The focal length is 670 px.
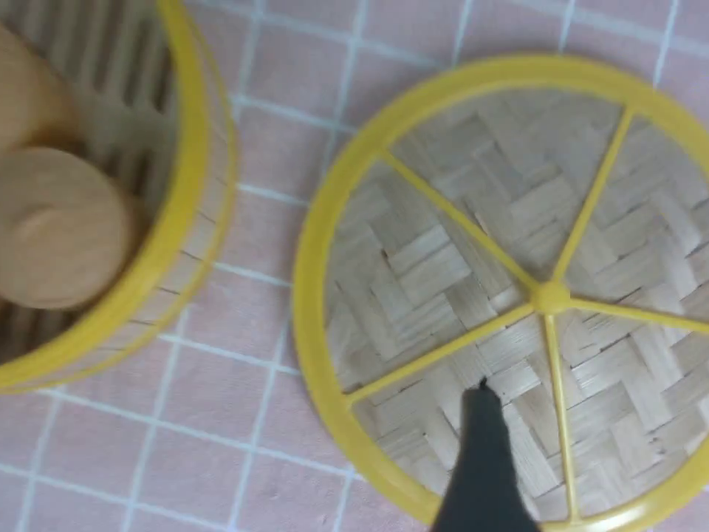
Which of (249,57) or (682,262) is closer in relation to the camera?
(682,262)

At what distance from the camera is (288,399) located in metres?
0.331

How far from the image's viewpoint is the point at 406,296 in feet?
0.991

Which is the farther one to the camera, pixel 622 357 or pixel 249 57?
pixel 249 57

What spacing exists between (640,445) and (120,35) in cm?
29.8

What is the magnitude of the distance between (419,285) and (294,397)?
87 mm

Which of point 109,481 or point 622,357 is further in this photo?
point 109,481

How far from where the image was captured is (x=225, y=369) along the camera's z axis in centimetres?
33.3

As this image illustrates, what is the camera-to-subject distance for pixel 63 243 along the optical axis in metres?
0.267

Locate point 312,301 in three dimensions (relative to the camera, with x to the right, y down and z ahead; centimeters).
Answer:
(-2.0, 1.7, 31.4)

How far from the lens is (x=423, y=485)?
30.5 centimetres

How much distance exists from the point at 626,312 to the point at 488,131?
0.332 ft

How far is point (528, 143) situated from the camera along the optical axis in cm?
30.2

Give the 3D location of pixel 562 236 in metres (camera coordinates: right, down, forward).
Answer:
(0.091, -0.013, 0.293)

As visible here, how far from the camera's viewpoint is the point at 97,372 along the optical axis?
0.330 metres

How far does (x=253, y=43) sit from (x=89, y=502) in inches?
9.44

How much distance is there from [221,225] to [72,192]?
2.96 inches

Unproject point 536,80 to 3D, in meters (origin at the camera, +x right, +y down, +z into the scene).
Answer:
(0.084, -0.085, 0.309)

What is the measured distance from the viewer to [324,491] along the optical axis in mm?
327

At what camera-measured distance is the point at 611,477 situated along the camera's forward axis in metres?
0.298

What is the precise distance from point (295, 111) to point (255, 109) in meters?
0.020
